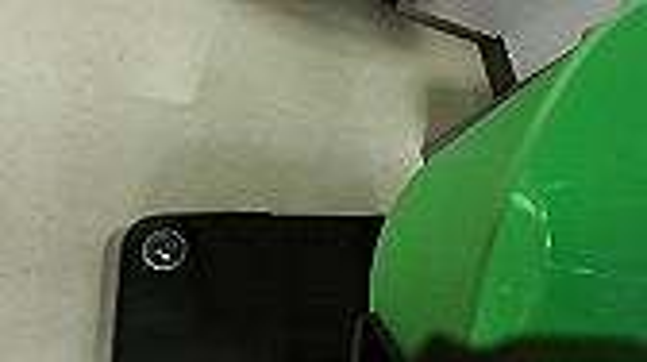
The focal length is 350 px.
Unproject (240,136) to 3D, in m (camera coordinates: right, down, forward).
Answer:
(-0.214, -0.115, 0.905)

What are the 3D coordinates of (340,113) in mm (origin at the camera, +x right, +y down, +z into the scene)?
(55, -212, 1095)

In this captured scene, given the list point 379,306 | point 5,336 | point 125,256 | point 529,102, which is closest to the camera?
point 529,102

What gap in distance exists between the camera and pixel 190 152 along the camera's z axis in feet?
2.723

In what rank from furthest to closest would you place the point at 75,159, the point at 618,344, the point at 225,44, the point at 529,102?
the point at 225,44, the point at 75,159, the point at 529,102, the point at 618,344

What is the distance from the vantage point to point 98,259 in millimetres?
662

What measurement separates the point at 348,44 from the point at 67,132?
34.55 inches

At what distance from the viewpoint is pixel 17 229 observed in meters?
0.632

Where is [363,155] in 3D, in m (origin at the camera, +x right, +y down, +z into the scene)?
(0.126, -0.077, 1.077)

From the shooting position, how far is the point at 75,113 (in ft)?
2.449

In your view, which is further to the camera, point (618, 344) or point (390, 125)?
point (390, 125)

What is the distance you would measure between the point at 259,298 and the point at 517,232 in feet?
1.311

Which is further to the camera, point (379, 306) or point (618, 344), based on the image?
point (379, 306)

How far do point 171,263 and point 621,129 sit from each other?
478 mm

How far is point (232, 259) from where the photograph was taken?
51.0 centimetres

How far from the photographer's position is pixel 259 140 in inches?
36.52

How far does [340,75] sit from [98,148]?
73.3 cm

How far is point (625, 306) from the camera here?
17.5 cm

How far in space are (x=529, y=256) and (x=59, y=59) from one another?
95.7 centimetres

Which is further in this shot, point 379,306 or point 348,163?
point 348,163

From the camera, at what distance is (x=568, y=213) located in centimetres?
18.5

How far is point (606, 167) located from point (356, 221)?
53.3 centimetres

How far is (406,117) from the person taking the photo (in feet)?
4.056
